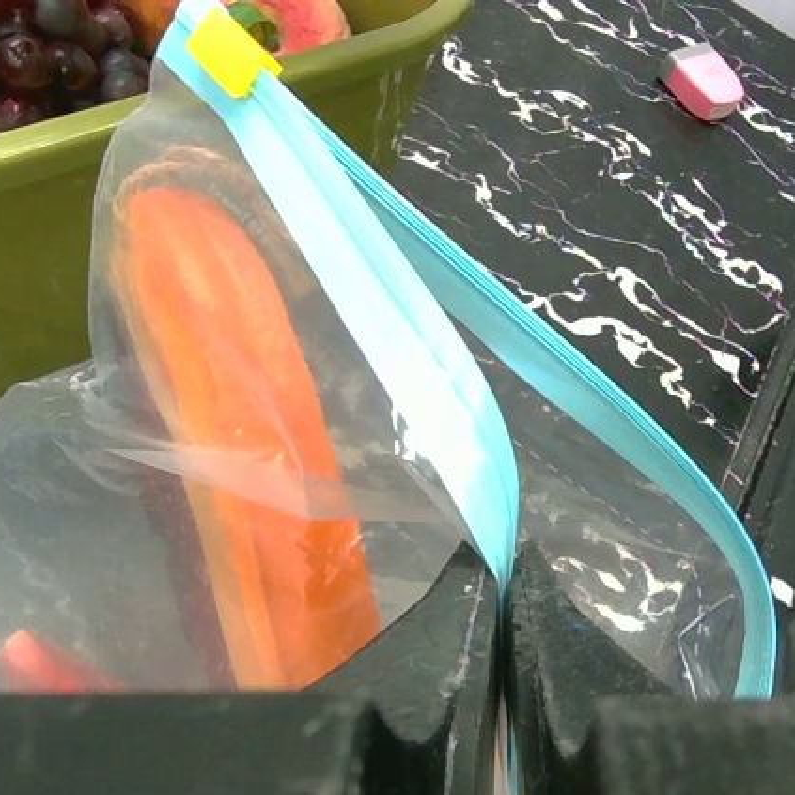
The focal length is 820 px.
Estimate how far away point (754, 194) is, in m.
0.556
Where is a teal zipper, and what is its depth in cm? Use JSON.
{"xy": [391, 358], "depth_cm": 12.2}
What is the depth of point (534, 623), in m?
0.103
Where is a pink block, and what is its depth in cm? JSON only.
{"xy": [703, 81], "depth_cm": 56.6}
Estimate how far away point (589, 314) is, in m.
0.465
